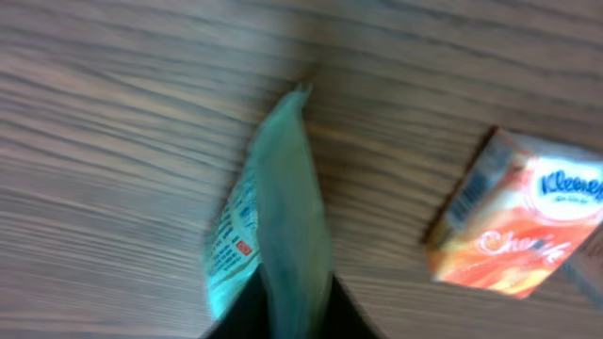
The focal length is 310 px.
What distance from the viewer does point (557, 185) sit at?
0.121 meters

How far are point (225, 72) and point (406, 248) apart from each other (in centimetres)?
12.9

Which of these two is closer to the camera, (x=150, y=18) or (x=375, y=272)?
(x=150, y=18)

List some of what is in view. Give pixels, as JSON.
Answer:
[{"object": "teal packet", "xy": [278, 207]}]

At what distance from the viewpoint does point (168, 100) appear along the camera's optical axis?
0.128 meters

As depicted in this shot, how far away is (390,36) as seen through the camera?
0.384 feet

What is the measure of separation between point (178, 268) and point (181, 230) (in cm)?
2.9

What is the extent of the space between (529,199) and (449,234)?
37 mm

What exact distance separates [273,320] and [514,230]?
11.7 centimetres

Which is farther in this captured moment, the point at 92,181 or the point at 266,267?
the point at 92,181

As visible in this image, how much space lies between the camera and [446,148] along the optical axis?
5.49 inches

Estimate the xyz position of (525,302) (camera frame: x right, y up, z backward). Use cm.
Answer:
(14.2, -8.4, -18.9)

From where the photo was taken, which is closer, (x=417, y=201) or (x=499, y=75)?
(x=499, y=75)

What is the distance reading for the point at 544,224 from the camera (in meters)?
0.130

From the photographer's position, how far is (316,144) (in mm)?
138

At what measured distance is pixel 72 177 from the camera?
0.146m

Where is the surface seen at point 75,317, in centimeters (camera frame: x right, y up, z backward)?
(-14.3, -9.6, -19.5)

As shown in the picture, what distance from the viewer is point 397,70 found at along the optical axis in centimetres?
12.3
